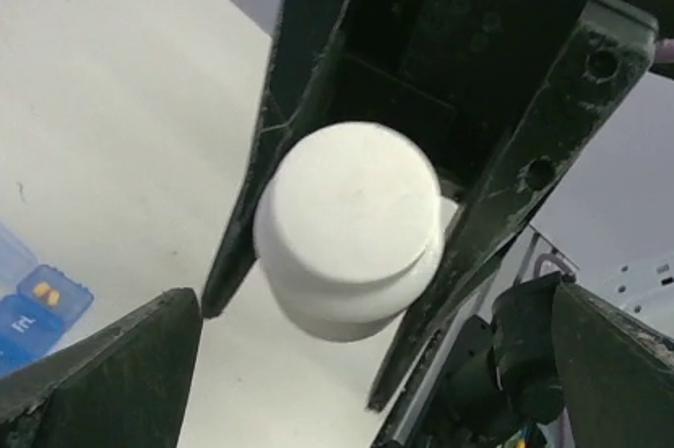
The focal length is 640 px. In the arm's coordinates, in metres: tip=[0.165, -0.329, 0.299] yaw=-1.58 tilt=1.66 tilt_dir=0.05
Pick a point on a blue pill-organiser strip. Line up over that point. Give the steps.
Blue pill-organiser strip: at (28, 320)
Spot straight below the gripper: (373, 299)
Error right in the image ≈ -0.078 m
Error up in the image ≈ 0.129 m (measured in the arm's xy plane; from this camera angle, the point appears below the landing spot)
Image right, in the arm's axes = (cos(yaw), sin(yaw)) = (cos(-1.58), sin(-1.58)) = (-0.009, -1.000)
Image up, in the arm's axes = (-sin(yaw), cos(yaw)) = (1.000, -0.009)
Move = error right · image right + error up · image up = -0.078 · (-0.009, -1.000) + 0.129 · (1.000, -0.009) = (0.130, 0.077) m
New position = tip + move = (0.165, -0.329) + (0.130, 0.077) = (0.295, -0.252) m
Length of the move = √(0.130² + 0.077²) = 0.151 m
Lined up to begin with (within 0.02 m)? 0.151 ≥ 0.02, so no
